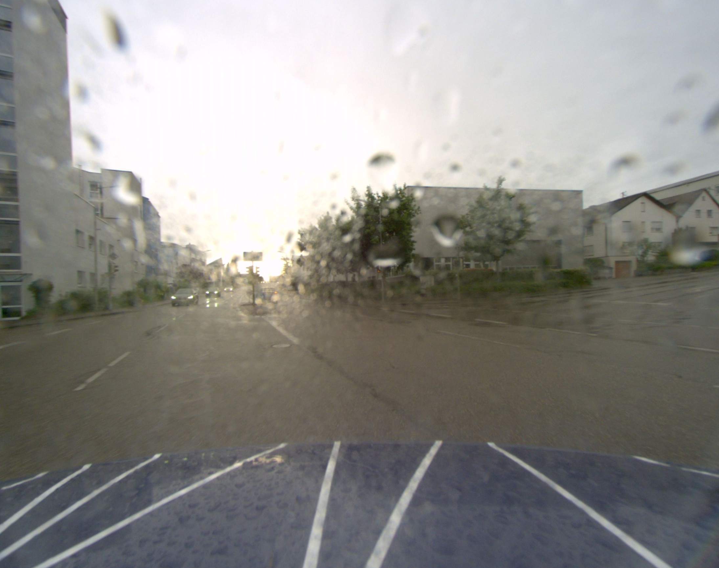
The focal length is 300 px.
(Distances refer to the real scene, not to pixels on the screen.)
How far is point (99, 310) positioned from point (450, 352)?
72.5ft

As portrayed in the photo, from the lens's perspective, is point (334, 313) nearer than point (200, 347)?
No

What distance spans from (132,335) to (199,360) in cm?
548

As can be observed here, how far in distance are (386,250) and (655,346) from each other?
19.1 meters

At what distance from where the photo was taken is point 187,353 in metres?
7.26

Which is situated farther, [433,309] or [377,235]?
[377,235]

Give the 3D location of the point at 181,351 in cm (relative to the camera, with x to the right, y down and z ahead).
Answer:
(-471, 178, 752)

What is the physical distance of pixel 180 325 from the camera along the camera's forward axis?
1270cm

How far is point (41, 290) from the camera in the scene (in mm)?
15052

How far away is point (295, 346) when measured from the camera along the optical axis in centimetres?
835

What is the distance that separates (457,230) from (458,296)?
14.1 meters

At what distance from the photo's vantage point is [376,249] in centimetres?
2562

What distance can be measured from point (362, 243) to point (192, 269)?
6129cm

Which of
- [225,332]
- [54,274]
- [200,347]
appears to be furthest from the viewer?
[54,274]

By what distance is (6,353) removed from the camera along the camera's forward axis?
23.8 ft

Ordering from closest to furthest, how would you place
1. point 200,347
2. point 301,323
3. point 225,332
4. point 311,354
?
1. point 311,354
2. point 200,347
3. point 225,332
4. point 301,323

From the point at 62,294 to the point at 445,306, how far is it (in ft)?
85.2

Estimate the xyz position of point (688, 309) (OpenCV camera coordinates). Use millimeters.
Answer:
(14364, 1173, 14265)

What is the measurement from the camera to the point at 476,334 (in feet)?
33.7

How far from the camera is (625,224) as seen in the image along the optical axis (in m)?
42.3

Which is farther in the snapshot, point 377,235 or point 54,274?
point 377,235

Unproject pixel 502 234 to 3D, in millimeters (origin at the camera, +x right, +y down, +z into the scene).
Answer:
(11023, -3799, 24351)

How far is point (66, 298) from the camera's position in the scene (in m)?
19.1
